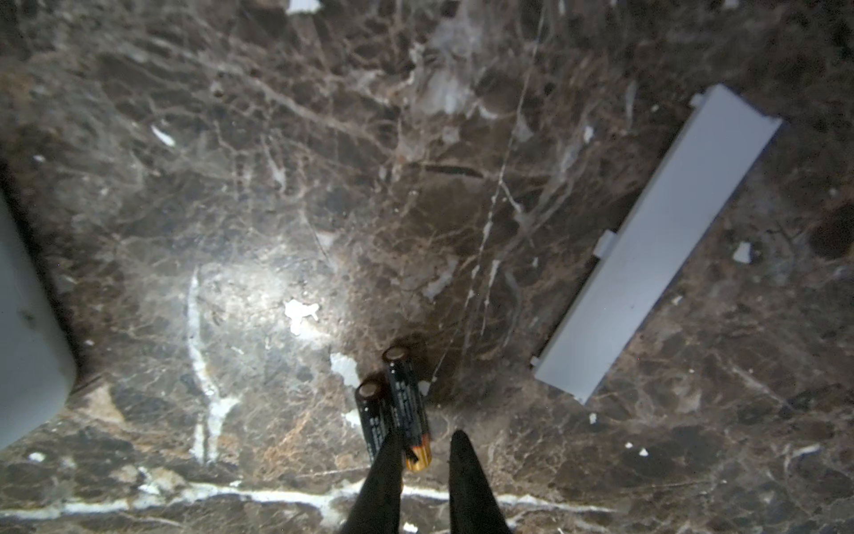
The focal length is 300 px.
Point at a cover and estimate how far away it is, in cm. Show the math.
Location: (657, 244)
Edge pixels: (621, 223), (682, 266)
Apparent size = √((682 − 621)² + (266 − 223)²) = 75 px
True size ≈ 2.5 cm
Depth = focal length × true size / apparent size = 300 × 2.5 / 75 = 10.0 cm
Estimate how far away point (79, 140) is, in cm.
8.2
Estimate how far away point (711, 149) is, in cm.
8.6
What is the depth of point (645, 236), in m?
0.093
